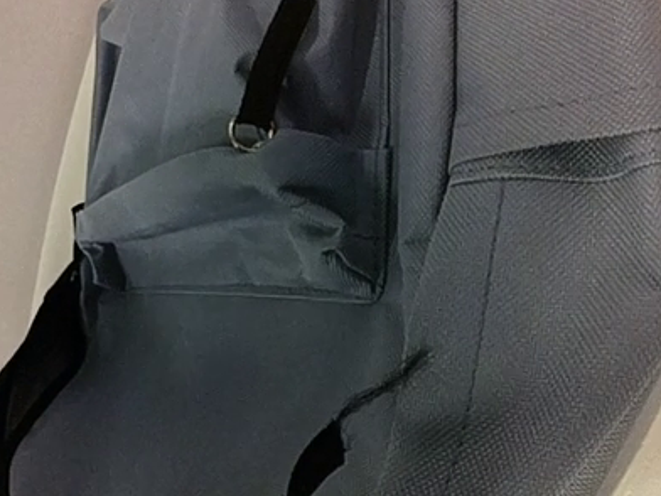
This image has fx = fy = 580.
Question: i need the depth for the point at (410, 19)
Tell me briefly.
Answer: About 0.154 m.

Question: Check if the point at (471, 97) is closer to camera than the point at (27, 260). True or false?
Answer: true

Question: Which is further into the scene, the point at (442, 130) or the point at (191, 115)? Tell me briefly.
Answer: The point at (191, 115) is further.

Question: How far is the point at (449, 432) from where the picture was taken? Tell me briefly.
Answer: Looks like 0.125 m.

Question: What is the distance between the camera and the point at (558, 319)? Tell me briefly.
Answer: Roughly 0.120 m.

